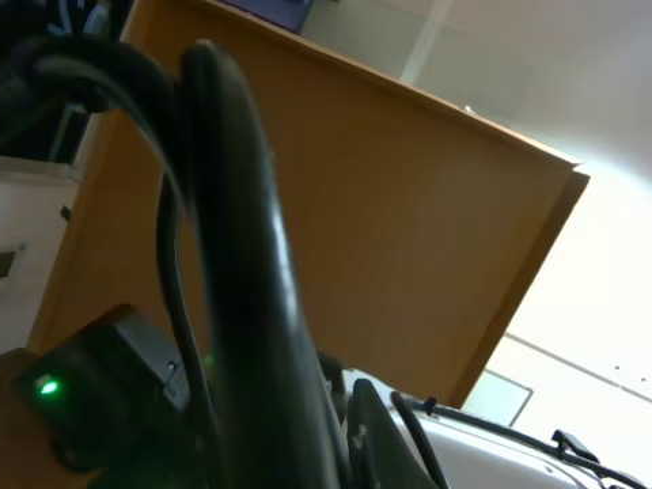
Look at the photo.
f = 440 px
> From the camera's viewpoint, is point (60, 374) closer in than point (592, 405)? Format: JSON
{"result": true}
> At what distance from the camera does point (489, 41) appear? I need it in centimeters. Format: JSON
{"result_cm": 218}
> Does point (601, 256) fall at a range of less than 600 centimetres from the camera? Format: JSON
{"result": true}
